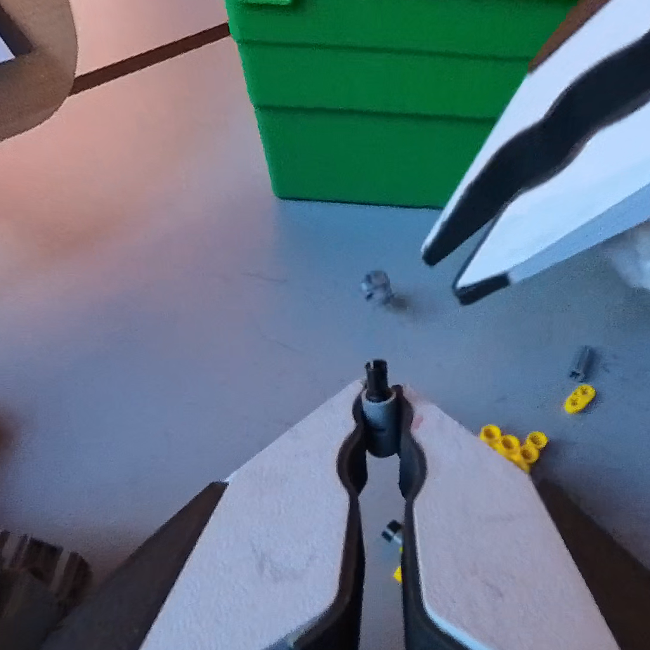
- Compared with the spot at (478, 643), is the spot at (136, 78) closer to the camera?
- no
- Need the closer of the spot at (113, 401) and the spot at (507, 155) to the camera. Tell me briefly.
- Pretty sure it's the spot at (507, 155).
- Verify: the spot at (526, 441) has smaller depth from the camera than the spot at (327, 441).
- no
